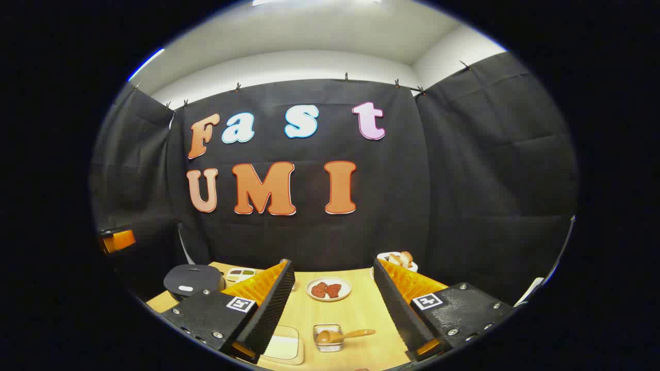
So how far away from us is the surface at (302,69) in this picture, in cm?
About 88.7 cm
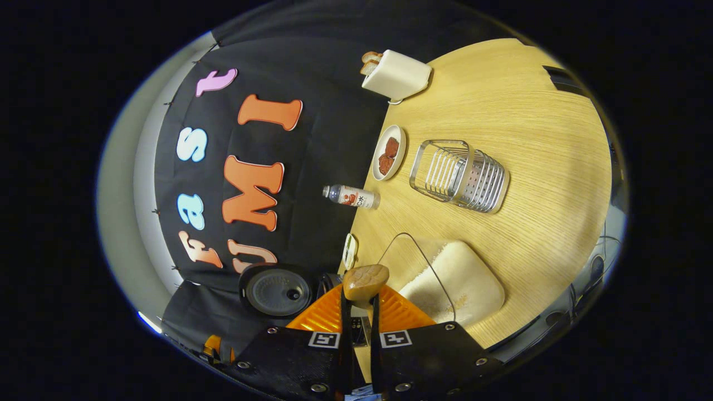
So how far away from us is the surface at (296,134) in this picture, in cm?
About 68.4 cm
